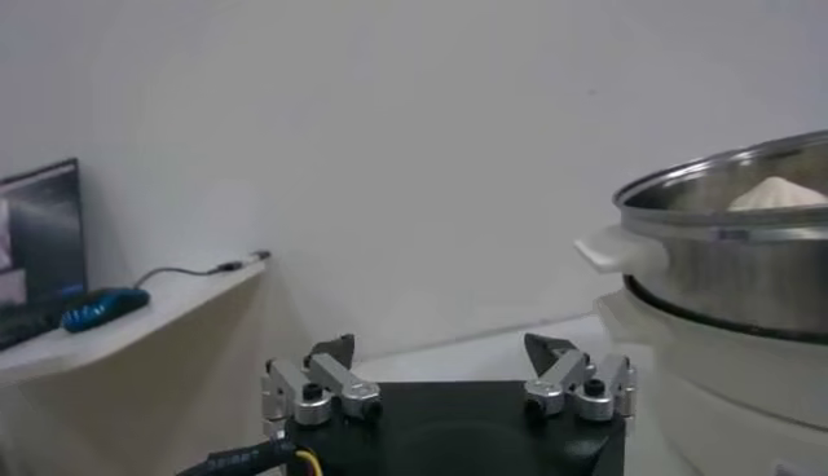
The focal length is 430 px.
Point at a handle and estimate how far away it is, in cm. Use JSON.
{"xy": [619, 251], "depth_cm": 30.2}
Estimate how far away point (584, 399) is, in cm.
15.0
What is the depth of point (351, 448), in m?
0.135
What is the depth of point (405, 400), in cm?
16.3
